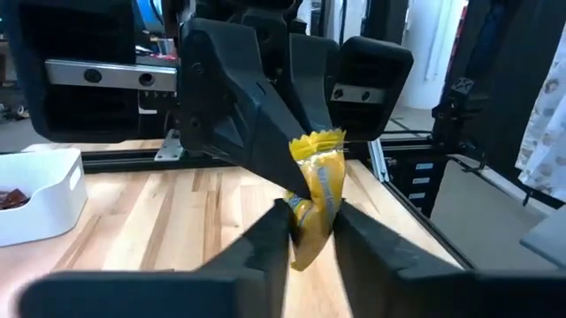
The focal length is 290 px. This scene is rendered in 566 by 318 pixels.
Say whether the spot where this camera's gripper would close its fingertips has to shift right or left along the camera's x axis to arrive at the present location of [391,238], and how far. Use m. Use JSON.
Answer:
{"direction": "right", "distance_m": 0.017}

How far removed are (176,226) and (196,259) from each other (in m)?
0.081

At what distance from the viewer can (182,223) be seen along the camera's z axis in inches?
17.12

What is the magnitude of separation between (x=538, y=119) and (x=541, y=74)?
0.380 m

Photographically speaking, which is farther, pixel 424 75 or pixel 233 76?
pixel 424 75

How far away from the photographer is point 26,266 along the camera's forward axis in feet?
1.143

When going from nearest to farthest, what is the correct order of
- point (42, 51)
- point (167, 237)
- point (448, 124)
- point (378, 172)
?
point (42, 51)
point (167, 237)
point (378, 172)
point (448, 124)

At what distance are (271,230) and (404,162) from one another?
687 mm

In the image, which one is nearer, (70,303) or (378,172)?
(70,303)

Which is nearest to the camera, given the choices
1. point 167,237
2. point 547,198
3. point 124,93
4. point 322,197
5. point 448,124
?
point 322,197

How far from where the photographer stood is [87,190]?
509mm

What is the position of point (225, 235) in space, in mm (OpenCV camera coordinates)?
(-86, 106, 412)

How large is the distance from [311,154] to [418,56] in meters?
4.394

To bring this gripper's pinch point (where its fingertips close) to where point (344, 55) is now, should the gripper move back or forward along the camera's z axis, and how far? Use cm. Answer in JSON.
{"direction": "forward", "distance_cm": 4.8}

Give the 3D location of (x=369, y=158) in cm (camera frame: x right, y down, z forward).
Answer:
(18.9, -0.7, 64.8)

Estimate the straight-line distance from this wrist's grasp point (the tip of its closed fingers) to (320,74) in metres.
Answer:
0.063

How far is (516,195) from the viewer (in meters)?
2.244

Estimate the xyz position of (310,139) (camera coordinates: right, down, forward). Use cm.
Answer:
(0.8, -0.7, 9.1)

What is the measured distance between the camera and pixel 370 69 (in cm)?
16.6

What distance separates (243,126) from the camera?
0.112 metres

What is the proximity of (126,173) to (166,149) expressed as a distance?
3.73 inches

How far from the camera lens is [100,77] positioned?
12.2cm

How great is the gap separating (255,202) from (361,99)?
0.348m

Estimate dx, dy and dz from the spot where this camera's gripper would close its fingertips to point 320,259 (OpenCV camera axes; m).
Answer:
(0.036, 0.108, 0.264)

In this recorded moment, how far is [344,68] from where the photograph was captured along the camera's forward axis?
162 millimetres

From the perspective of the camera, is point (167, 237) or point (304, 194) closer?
point (304, 194)

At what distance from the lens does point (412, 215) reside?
1.534 feet
